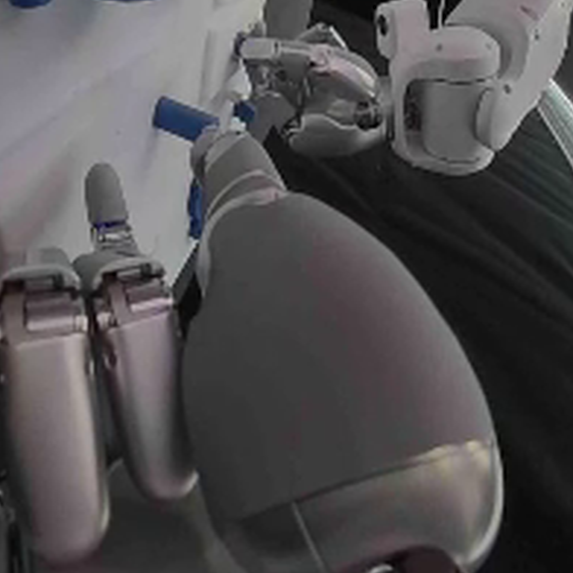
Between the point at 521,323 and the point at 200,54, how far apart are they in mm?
1235

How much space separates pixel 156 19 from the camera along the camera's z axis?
189 mm

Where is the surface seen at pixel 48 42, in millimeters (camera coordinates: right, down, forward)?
(-88, -72, 118)

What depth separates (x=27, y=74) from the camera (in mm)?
114

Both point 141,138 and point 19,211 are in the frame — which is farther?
point 141,138

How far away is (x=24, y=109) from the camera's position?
4.69 inches

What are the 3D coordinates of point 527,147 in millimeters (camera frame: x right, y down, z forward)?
(1498, -615, 2155)

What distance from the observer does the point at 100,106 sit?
0.17m

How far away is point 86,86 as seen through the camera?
15.0cm

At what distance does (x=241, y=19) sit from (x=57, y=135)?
0.795 feet

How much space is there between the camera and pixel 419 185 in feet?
4.76

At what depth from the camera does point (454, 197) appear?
148.8 cm

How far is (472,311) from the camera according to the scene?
44.53 inches

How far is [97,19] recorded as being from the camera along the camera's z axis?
142 mm

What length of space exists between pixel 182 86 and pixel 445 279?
3.547 ft

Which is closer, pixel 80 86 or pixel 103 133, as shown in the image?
pixel 80 86

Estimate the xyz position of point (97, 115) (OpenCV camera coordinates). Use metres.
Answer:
(-0.090, -0.065, 0.167)

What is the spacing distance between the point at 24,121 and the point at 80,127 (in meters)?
0.04

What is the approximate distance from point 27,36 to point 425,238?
127.8cm

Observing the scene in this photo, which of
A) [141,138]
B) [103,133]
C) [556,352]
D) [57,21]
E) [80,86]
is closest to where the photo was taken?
[57,21]

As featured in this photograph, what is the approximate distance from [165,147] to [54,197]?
4.44 inches

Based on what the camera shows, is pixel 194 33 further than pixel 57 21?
Yes

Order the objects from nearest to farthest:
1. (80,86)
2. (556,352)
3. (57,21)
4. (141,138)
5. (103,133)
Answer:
(57,21) < (80,86) < (103,133) < (141,138) < (556,352)
